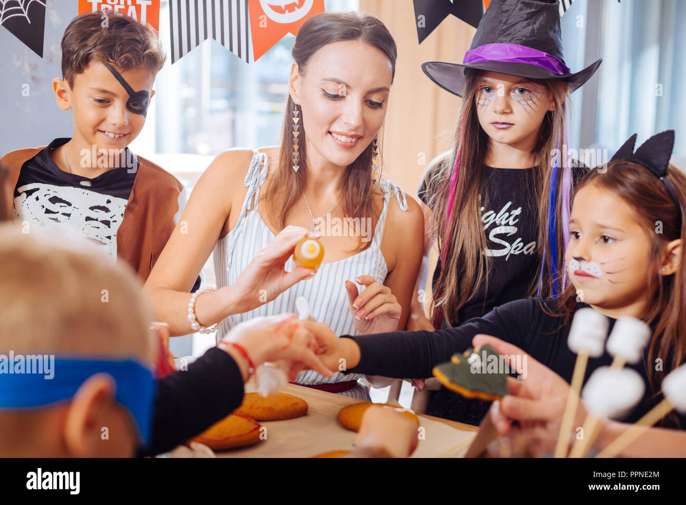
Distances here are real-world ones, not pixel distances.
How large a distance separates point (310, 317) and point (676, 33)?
2.19 meters

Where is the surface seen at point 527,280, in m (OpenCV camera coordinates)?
(0.41, 0.06, 1.31)

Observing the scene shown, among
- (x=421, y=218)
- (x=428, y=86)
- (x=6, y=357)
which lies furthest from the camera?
(x=428, y=86)

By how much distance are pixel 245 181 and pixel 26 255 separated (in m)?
0.93

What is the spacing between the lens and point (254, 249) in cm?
137

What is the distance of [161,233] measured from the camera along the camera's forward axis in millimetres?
1461

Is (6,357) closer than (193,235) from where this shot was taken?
Yes

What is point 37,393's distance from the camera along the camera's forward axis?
0.48 m

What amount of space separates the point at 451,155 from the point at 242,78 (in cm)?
197

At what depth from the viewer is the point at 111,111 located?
4.42 feet

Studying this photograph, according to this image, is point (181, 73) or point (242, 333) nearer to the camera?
point (242, 333)

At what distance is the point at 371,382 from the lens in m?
1.29

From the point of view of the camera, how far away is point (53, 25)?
1485mm

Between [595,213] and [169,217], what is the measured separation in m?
0.99

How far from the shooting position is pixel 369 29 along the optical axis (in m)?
1.32

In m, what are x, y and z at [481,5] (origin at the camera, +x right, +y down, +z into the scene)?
(0.38, -0.68, 1.63)

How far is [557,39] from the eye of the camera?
1351 millimetres

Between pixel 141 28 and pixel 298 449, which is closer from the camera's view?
pixel 298 449

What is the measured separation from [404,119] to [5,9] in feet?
4.56

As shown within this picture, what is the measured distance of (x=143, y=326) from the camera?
0.54 m

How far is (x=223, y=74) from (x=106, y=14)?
1767 mm

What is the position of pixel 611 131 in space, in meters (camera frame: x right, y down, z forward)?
(1.24, -0.56, 2.74)
